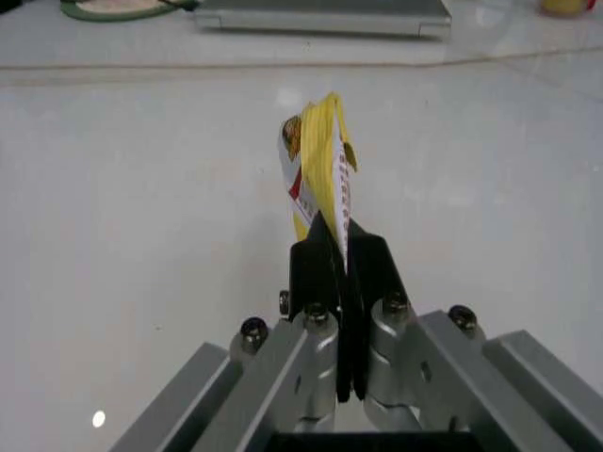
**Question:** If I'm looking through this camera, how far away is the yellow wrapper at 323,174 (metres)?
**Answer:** 0.120 m

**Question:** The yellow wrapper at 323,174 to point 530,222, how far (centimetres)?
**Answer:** 14.9 cm

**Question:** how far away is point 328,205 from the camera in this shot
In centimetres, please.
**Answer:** 11.8 cm

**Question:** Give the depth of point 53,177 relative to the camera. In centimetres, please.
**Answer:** 21.9 cm

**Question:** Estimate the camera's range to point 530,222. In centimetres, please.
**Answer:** 18.5 cm

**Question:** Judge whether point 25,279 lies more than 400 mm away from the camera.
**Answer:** no

